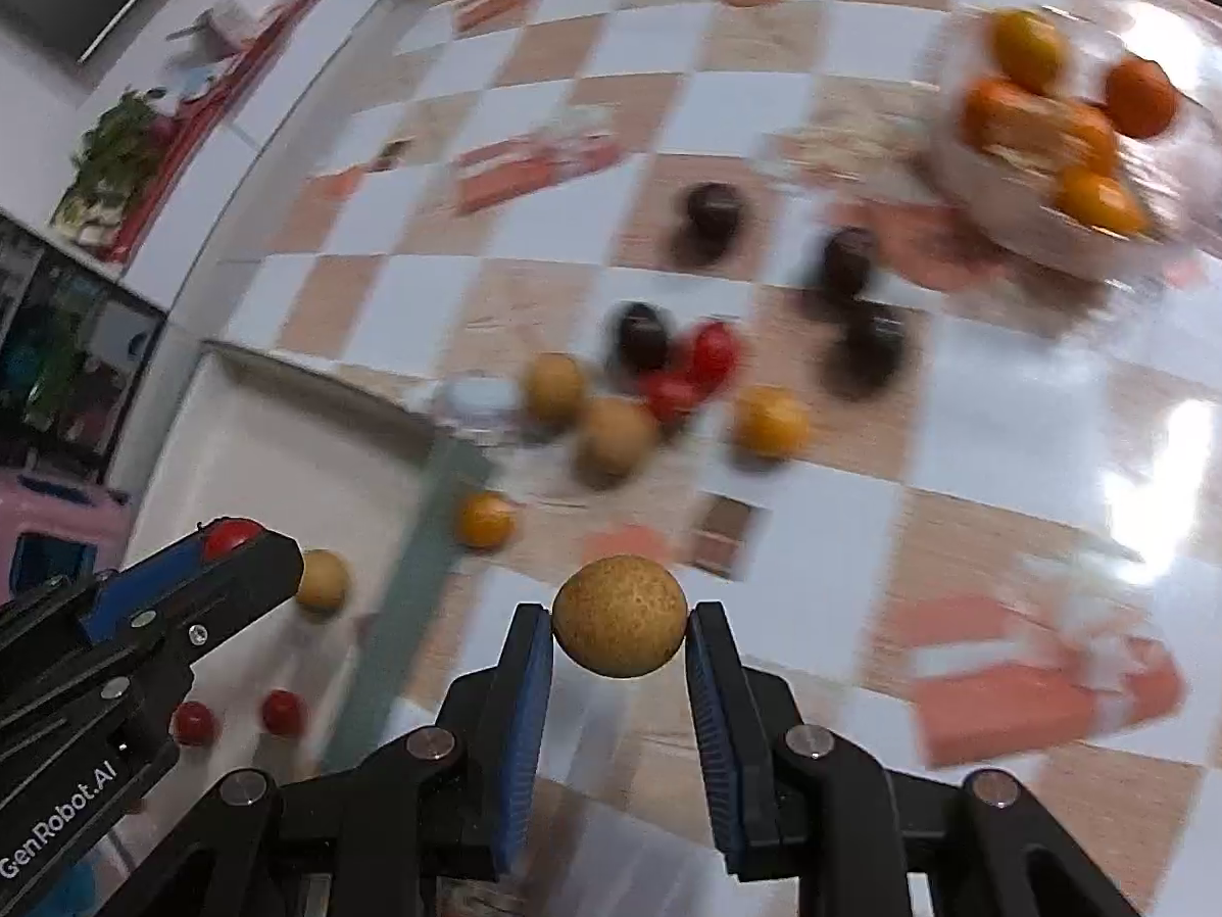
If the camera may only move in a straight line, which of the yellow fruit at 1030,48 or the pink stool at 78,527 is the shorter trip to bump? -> the yellow fruit
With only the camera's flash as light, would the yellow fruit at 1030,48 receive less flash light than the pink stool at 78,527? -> no
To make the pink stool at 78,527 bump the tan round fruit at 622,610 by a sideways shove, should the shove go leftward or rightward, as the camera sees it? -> rightward
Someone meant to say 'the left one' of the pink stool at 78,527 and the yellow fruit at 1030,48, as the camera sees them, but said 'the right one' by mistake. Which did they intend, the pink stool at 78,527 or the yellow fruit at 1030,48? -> the pink stool
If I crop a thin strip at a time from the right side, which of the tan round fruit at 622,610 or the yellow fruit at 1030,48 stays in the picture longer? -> the tan round fruit
